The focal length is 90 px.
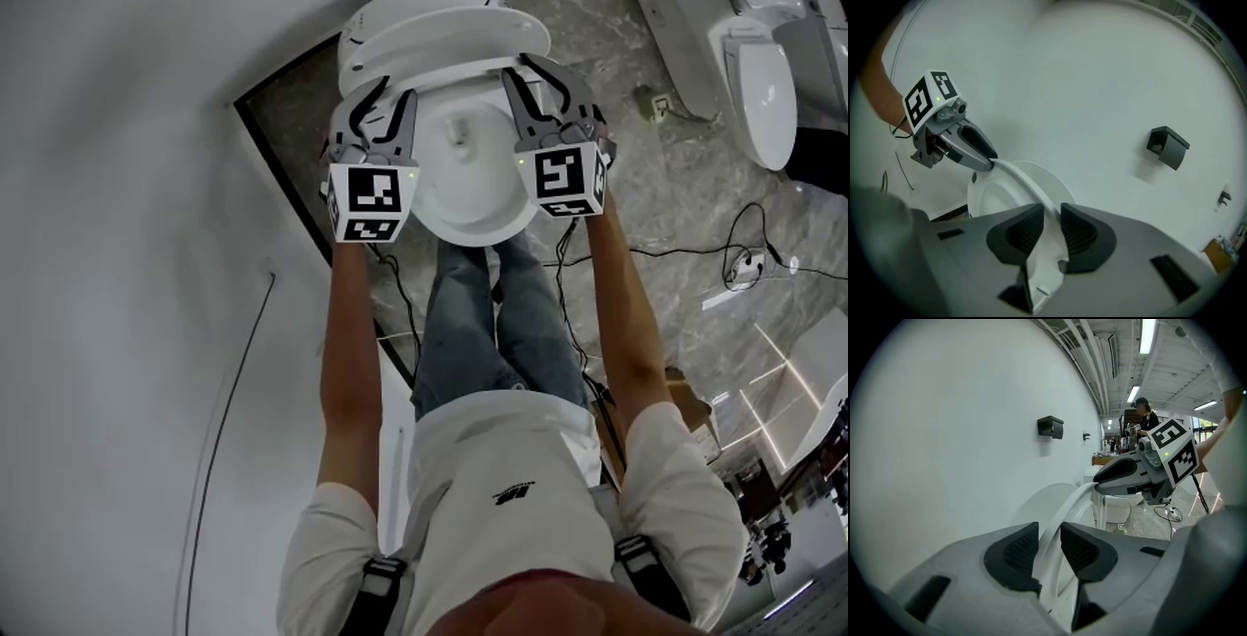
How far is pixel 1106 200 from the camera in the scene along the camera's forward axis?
0.428m

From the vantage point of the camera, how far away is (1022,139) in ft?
1.846

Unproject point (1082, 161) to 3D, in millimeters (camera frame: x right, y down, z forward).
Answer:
(159, 13, 449)

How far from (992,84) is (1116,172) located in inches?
40.14

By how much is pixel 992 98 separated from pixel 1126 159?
996mm

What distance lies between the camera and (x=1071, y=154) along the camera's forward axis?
0.464 metres

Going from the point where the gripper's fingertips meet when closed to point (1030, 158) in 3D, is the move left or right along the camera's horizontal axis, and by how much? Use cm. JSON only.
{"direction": "left", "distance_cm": 11.0}

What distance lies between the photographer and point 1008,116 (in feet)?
1.906

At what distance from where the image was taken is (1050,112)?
18.58 inches

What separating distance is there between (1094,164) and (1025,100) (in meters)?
0.546

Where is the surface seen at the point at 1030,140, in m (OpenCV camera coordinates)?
(-0.118, -0.109, 0.543)

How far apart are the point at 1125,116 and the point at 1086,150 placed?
0.249m

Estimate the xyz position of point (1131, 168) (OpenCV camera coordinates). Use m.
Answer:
(0.386, 0.048, 0.363)

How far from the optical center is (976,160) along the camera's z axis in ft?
0.423

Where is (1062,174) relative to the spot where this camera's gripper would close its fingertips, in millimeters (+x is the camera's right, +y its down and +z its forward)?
(73, 32, 391)

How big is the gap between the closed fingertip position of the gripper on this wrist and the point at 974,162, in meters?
0.126

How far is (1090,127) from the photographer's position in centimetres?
41.1

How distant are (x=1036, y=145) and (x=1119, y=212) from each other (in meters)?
0.604

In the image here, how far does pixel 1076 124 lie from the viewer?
1.424 feet

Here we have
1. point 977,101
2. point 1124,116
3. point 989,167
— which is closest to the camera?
point 989,167

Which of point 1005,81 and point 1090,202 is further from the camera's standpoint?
point 1005,81

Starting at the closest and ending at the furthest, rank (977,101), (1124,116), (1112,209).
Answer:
(1124,116)
(1112,209)
(977,101)

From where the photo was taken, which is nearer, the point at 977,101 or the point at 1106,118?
the point at 1106,118

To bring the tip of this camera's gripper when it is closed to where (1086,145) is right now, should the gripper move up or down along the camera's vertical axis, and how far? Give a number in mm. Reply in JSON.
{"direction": "up", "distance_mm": 118}

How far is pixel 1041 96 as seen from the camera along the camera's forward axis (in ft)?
1.564

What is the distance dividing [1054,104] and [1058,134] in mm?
166

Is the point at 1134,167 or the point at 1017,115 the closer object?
the point at 1134,167
